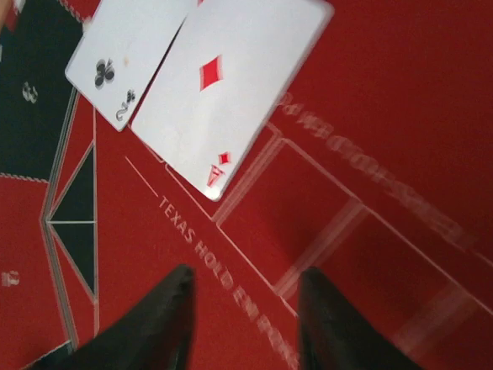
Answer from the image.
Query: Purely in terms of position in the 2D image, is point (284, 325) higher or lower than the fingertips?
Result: Lower.
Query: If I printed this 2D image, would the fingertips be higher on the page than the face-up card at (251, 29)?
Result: No.
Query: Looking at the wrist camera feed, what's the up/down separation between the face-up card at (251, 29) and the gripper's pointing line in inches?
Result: Up 2.4 in.
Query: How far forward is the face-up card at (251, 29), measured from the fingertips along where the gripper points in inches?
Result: 2.9 in.
